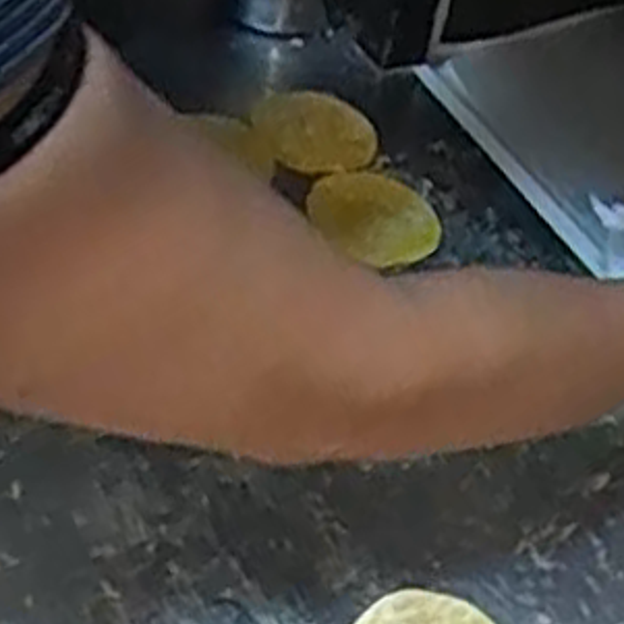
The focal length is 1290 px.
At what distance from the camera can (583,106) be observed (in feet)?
3.018

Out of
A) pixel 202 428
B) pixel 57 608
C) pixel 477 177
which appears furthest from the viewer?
pixel 477 177

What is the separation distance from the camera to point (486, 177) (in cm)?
83.7

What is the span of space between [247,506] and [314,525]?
1.33 inches

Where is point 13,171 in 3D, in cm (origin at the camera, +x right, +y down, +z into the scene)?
(-7.3, -3.4, 31.3)

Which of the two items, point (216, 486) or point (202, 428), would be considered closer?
point (202, 428)

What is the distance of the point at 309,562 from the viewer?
60.9cm

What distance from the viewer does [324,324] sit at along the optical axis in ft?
1.298

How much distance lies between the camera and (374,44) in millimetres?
880

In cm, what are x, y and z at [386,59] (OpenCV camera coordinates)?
(5.1, -17.4, 88.7)

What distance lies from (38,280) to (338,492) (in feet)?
1.089

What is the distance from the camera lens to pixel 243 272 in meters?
0.370

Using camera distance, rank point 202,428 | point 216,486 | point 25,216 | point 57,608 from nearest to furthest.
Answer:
point 25,216 < point 202,428 < point 57,608 < point 216,486

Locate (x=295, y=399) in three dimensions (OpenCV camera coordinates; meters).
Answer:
(-0.005, 0.028, 0.418)

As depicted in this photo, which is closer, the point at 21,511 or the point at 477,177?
the point at 21,511

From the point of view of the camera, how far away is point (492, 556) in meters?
0.631

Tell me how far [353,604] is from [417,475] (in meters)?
0.086

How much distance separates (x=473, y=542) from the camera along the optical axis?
2.082ft

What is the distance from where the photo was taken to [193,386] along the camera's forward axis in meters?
0.393

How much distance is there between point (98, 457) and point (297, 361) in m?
0.267

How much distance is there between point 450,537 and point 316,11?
0.420 m
